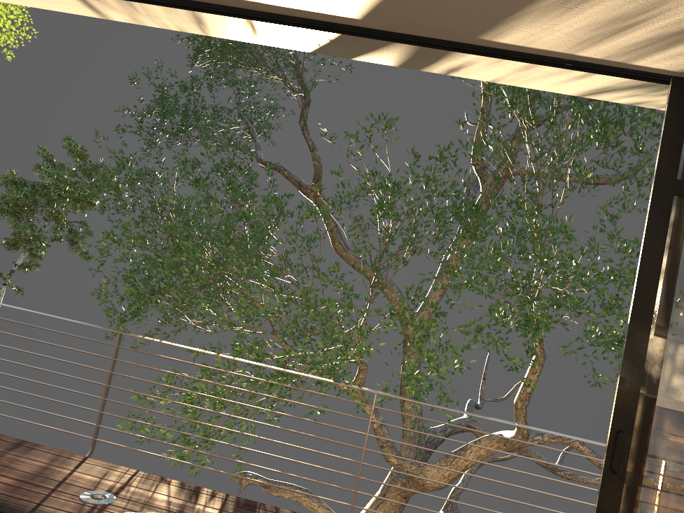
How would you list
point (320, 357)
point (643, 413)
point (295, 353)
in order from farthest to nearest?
1. point (320, 357)
2. point (295, 353)
3. point (643, 413)

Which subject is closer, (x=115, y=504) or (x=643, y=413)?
(x=643, y=413)

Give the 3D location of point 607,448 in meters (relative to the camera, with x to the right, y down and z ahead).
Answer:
(1.06, 0.77, 2.41)

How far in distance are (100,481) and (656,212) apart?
3169mm

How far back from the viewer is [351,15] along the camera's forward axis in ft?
8.55

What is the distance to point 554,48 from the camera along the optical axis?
97.1 inches

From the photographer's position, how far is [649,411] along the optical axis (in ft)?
7.87

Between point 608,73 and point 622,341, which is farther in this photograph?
point 622,341

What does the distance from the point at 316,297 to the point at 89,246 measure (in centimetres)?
404

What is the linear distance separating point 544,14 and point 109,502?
10.0ft

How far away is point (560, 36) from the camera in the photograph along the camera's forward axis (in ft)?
7.54

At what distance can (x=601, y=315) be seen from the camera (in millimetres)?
5712

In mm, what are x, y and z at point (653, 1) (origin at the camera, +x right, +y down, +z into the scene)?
(938, -768, 1788)

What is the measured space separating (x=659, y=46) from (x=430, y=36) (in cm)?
95

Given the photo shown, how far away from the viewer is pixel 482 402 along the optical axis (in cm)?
1413

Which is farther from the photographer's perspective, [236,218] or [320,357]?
[236,218]

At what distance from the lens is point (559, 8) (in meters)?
2.01

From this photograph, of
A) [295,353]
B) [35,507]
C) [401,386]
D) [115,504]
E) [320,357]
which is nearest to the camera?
[35,507]

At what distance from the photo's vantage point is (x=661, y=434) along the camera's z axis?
238 cm

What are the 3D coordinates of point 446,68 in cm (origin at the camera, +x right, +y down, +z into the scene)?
(56, -101, 330)

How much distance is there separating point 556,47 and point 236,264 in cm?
549

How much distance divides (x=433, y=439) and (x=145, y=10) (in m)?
9.81

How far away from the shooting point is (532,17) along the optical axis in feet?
7.06
